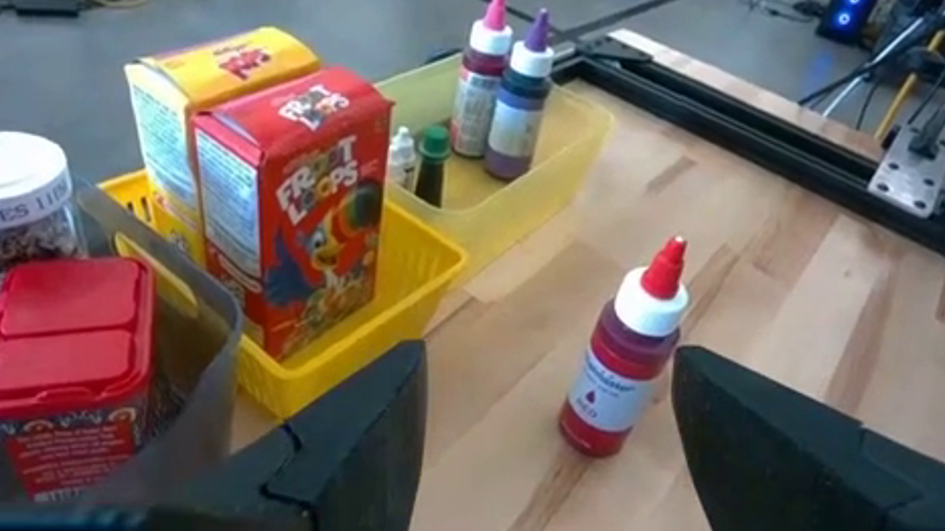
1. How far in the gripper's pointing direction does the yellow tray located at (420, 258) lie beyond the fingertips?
Approximately 21.6 centimetres.
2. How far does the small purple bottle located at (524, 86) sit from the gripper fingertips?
Around 34.7 centimetres to the small purple bottle located at (524, 86).
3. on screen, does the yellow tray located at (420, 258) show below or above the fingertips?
The yellow tray located at (420, 258) appears above the fingertips in the image.
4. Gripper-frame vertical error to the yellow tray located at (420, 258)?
The up/down move of the end effector in its own frame that lines it up with the yellow tray located at (420, 258) is 6.0 centimetres down.
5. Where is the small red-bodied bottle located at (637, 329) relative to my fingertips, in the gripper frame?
In the gripper frame, the offset from the fingertips to the small red-bodied bottle located at (637, 329) is 4.7 centimetres right, 6.2 centimetres down and 14.0 centimetres forward.
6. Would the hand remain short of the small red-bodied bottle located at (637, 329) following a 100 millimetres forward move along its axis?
yes
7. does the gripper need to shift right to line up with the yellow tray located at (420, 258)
no
